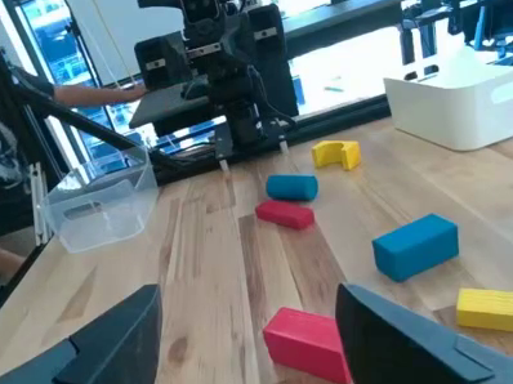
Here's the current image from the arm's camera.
If one person said the blue bar block @ (410, 249) is left of the red block @ (302, 338) and another said the red block @ (302, 338) is left of the blue bar block @ (410, 249), which claim would be wrong, the first claim or the second claim?
the first claim

If the red block @ (302, 338) tows the blue bar block @ (410, 249) behind it, which way is the pair heading in the image, left or right?
left

Measuring in pixels up from the bottom edge of the photo, is the blue bar block @ (410, 249) at a greater height than the red block @ (302, 338)?
yes

Were the photo printed and hung upside down on a wall, which of the blue bar block @ (410, 249) or the red block @ (302, 338) would be seen nearer the floor?
the blue bar block

